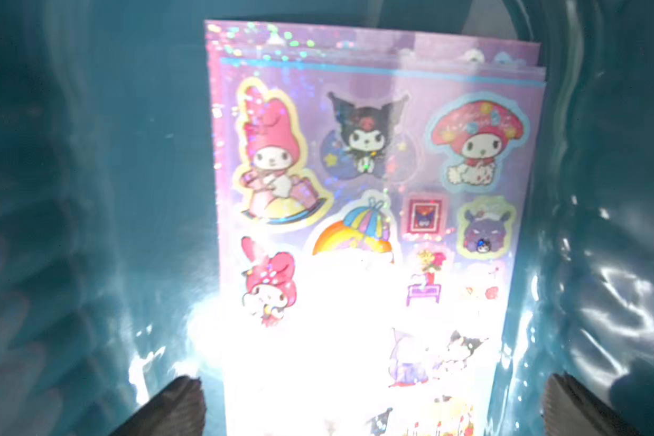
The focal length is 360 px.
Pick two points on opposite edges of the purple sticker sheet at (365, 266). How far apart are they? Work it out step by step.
Real span: about 9.0 cm
Endpoints: (220, 266), (512, 266)
Span in pixels = 512 - 220 = 292 px
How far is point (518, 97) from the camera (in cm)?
9.9
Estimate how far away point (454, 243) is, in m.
0.110
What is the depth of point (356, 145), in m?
0.099
